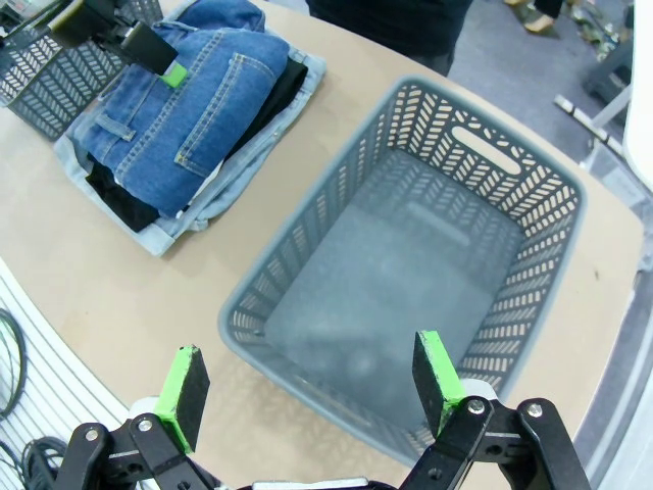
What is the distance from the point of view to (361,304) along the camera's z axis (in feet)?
1.288

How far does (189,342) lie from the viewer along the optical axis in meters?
0.385

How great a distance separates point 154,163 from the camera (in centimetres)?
32.2

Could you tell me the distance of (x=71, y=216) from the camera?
1.391 ft

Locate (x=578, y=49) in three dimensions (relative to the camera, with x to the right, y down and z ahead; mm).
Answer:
(1605, -1302, 1701)

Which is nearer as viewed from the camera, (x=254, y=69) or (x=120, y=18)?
(x=120, y=18)

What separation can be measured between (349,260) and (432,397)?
0.975 feet

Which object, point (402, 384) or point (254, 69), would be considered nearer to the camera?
point (254, 69)

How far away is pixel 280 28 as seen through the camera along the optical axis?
508 mm

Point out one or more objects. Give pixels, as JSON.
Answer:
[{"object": "soft garment", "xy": [120, 200]}]

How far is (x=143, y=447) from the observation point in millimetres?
78

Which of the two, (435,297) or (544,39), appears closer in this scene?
(435,297)

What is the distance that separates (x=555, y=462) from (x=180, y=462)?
9.2cm

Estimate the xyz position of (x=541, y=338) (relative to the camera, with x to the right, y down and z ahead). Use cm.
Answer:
(25.9, 10.1, 38.7)

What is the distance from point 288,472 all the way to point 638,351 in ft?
5.678

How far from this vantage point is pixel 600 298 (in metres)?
0.397

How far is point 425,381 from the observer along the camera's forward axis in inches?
4.67

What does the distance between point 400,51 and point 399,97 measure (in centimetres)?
38.3
